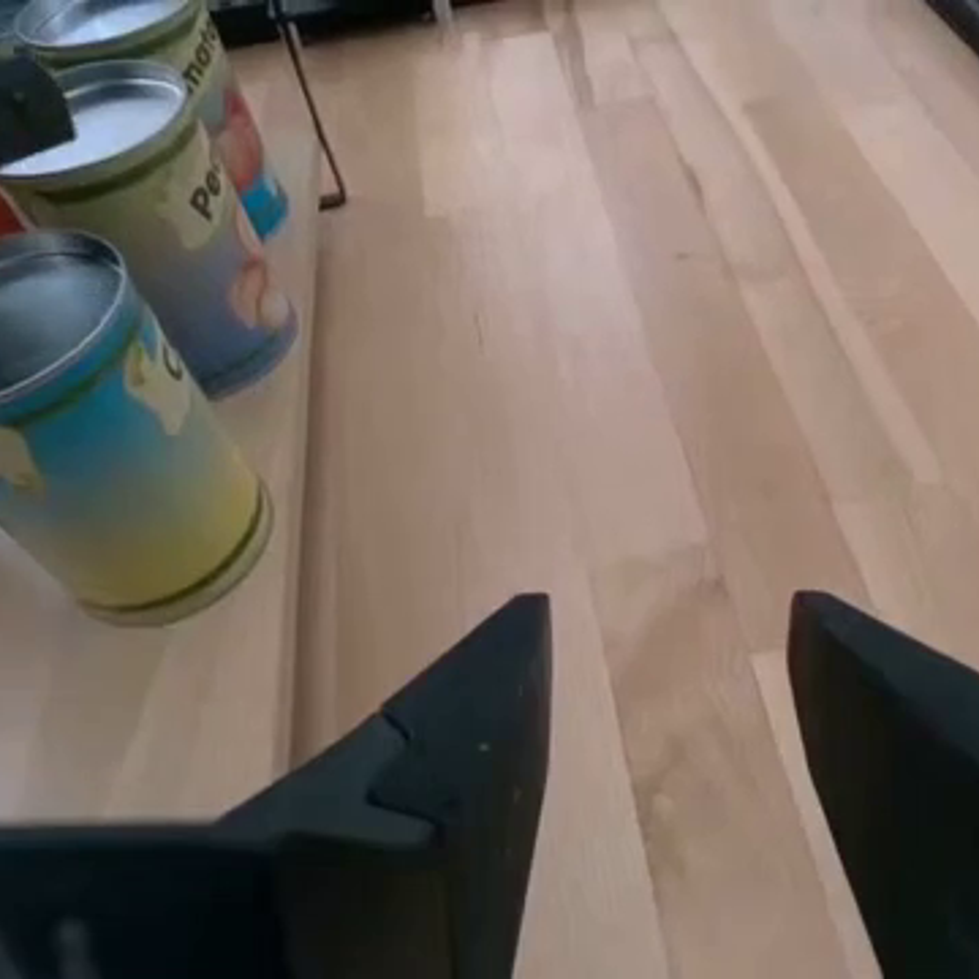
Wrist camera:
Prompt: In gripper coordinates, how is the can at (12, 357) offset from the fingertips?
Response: About 160mm to the left, 9mm up and 122mm forward.

